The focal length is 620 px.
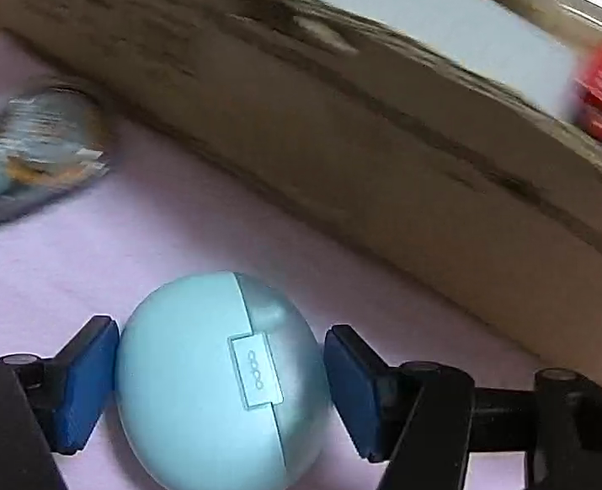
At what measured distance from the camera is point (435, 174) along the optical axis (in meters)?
0.139

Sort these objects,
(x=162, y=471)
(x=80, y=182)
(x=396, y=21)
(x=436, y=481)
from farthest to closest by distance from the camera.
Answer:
(x=80, y=182) → (x=396, y=21) → (x=162, y=471) → (x=436, y=481)

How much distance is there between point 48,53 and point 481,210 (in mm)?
146

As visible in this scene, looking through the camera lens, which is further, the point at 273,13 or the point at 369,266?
the point at 369,266

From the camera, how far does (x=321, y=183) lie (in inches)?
6.56

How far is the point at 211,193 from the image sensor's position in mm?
188

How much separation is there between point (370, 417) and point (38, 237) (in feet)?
0.385

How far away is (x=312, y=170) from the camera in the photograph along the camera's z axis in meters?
0.164

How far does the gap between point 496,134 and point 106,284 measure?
11.1 cm

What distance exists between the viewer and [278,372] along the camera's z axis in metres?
0.127

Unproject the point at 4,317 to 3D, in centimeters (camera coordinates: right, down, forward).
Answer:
(-8.2, 2.2, 16.1)

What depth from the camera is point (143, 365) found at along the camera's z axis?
12.6 centimetres

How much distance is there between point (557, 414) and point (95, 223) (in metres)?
0.139

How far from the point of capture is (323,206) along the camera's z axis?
0.174 m

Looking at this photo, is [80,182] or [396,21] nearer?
[396,21]

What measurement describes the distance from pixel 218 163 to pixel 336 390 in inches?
3.46

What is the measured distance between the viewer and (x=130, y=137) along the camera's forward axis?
0.192 meters

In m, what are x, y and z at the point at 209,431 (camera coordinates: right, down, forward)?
(-0.018, 0.037, 0.121)

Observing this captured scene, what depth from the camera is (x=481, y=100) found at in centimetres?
11.6

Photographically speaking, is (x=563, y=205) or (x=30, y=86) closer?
(x=563, y=205)

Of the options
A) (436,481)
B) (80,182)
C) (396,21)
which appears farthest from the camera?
(80,182)

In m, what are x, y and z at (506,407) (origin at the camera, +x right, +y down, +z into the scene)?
(0.032, 0.025, 0.092)
